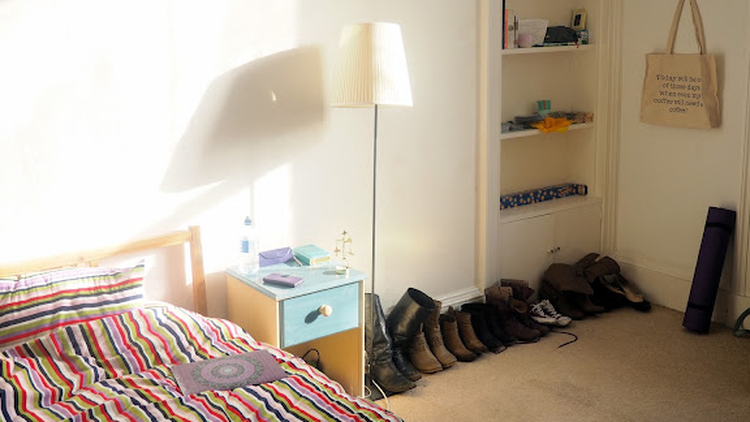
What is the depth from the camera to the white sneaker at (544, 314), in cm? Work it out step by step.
Edge pixels: (530, 310), (558, 320)
True span parallel to the image plane ≈ 14.7 cm
Apparent span = √((558 − 530)² + (320 − 310)²) = 30 px
Focal length ≈ 820 px
Distance = focal length × true span / apparent span = 820 × 14.7 / 30 = 401.8 cm
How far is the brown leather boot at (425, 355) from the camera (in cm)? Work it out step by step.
Edge pixels: (419, 330), (441, 371)
True span parallel to the image plane ≈ 20.4 cm
Apparent span = √((441 − 419)² + (371 − 330)²) = 47 px
Distance = focal length × true span / apparent span = 820 × 20.4 / 47 = 355.9 cm
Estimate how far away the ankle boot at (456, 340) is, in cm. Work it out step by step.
Edge pixels: (440, 315), (468, 362)
True span parallel to the image plane ≈ 25.1 cm
Apparent span = √((468 − 440)² + (362 − 315)²) = 55 px
Distance = focal length × true span / apparent span = 820 × 25.1 / 55 = 374.2 cm
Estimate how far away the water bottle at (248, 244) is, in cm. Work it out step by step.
Edge pixels: (248, 215), (248, 274)
True span parallel to the image plane ≈ 22.8 cm
Apparent span = 274 − 215 = 59 px
Distance = focal length × true span / apparent span = 820 × 22.8 / 59 = 316.9 cm
